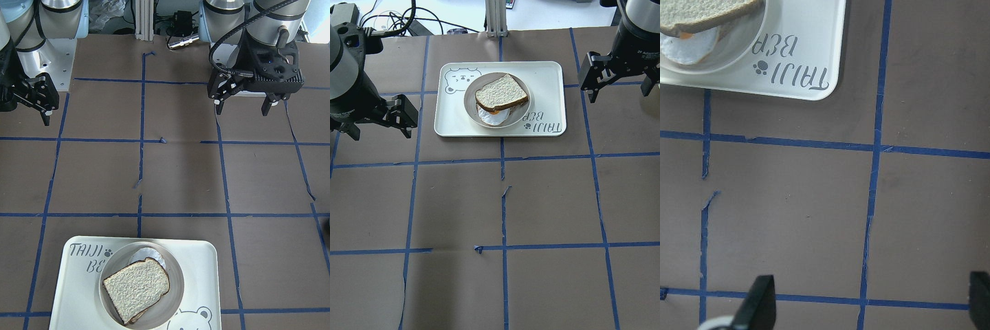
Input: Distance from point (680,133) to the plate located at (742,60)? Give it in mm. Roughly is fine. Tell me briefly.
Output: Looks like 136 millimeters.
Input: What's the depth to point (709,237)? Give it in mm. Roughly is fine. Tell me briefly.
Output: Close to 486 millimeters.
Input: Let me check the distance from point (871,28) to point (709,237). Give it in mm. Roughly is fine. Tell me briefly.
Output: Around 382 millimeters, point to point.
